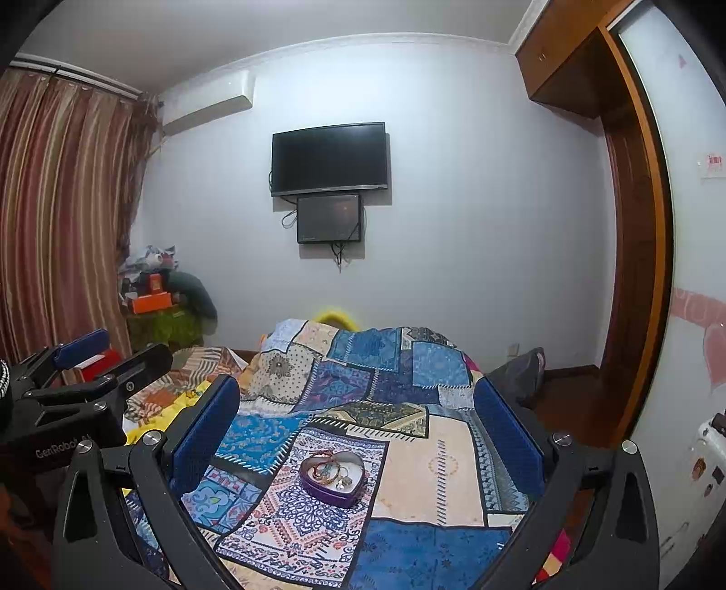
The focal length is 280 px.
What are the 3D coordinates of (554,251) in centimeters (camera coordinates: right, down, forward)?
(135.6, -32.8, 151.7)

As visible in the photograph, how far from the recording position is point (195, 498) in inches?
11.76

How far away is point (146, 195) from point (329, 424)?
2487 millimetres

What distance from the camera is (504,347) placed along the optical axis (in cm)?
170.1

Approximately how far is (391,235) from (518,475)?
1.660 metres

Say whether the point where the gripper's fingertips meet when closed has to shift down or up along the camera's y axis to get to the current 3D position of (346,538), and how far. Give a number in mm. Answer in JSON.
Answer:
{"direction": "down", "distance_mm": 265}

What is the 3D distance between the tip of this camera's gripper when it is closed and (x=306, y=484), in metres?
0.328

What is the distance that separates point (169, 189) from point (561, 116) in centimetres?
311.2

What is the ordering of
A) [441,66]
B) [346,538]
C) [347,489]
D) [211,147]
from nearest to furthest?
[346,538] → [347,489] → [441,66] → [211,147]

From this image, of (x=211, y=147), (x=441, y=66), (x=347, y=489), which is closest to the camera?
(x=347, y=489)

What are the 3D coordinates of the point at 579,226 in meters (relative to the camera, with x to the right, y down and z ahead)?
(1.585, -0.520, 1.445)

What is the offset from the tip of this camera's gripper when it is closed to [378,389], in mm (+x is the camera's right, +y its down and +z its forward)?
(74, 237, 703)

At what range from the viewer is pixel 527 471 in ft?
0.234

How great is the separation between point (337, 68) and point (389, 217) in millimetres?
1188

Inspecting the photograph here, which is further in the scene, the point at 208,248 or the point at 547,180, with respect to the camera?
the point at 208,248

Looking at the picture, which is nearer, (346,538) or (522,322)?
(346,538)

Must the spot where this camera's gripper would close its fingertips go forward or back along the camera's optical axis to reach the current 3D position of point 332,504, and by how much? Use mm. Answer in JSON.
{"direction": "forward", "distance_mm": 197}

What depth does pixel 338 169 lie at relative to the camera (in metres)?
1.555

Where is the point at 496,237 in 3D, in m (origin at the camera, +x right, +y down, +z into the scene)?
(0.894, -0.396, 1.569)

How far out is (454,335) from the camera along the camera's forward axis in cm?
173.6

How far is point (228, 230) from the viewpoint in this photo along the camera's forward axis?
1796 mm

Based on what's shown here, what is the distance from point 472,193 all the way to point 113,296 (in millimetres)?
2535

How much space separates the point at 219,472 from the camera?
0.358 m

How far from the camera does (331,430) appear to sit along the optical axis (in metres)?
0.505

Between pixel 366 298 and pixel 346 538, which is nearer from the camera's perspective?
pixel 346 538

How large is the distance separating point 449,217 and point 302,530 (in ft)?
5.500

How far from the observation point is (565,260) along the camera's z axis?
151.3 centimetres
